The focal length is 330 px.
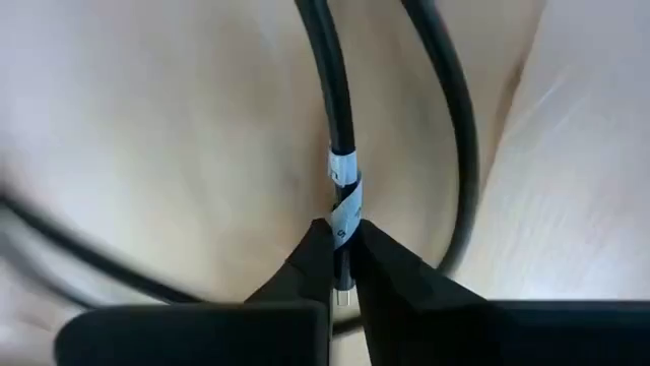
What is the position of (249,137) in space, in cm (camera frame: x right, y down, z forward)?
(-2.6, -1.5, 11.5)

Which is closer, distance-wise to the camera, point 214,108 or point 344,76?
point 344,76

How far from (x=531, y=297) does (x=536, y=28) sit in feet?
0.379

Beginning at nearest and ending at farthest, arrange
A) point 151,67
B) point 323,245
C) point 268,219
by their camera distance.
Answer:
point 323,245 < point 151,67 < point 268,219

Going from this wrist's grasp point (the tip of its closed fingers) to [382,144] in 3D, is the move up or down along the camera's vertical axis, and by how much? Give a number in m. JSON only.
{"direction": "up", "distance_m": 0.031}

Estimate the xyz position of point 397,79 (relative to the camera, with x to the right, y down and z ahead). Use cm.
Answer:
(2.3, -3.1, 10.1)

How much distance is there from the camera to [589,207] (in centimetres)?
12.0

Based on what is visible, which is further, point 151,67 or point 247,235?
point 247,235

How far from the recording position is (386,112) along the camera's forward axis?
107 millimetres

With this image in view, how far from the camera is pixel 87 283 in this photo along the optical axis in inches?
6.43

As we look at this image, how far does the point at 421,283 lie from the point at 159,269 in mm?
133

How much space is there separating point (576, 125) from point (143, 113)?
143mm

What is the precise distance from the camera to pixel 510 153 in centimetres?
11.1

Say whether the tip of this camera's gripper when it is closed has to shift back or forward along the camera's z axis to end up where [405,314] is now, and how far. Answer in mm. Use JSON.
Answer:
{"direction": "back", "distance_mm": 52}

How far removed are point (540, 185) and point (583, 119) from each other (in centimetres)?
2.5

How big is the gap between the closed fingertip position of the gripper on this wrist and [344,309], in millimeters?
68

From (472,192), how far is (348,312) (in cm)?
8.5

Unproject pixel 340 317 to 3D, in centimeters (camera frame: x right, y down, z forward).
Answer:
(0.9, 6.8, 16.4)

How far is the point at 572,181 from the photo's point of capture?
0.378ft

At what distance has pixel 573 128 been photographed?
0.105 m

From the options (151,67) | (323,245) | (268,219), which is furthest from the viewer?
(268,219)

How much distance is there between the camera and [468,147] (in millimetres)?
111

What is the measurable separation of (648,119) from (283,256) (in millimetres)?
136

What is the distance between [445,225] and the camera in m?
0.129

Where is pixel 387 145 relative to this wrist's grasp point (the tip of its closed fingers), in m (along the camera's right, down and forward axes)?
(0.011, -0.031, 0.004)

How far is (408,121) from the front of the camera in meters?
0.108

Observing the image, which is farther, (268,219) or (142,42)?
(268,219)
